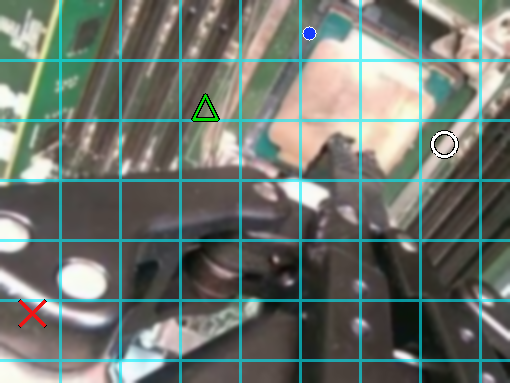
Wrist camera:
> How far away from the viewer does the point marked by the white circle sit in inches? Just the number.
7.1
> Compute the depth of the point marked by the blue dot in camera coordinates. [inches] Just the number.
6.5
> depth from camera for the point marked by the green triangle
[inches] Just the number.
7.1
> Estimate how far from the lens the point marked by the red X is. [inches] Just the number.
2.5
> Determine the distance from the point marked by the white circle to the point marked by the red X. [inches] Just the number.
5.9
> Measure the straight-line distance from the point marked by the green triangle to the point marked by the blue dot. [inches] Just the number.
1.6
